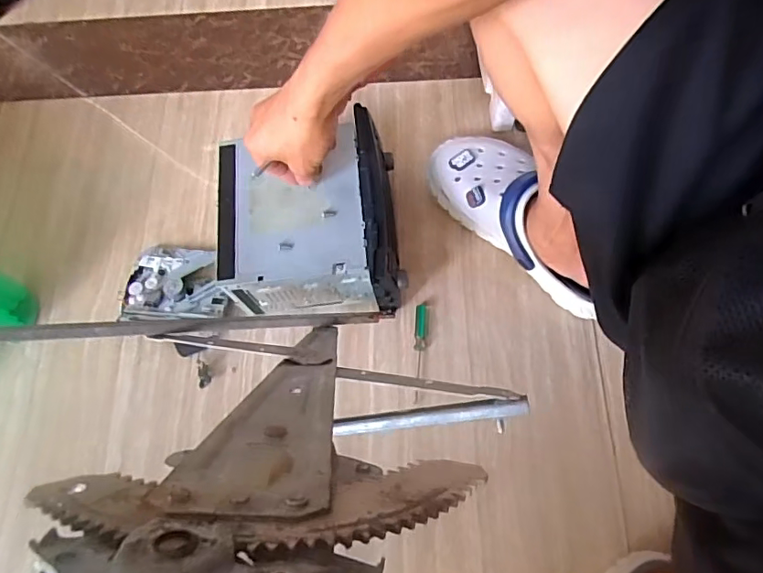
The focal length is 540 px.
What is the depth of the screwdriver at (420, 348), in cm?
61.3
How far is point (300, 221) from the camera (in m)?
0.55
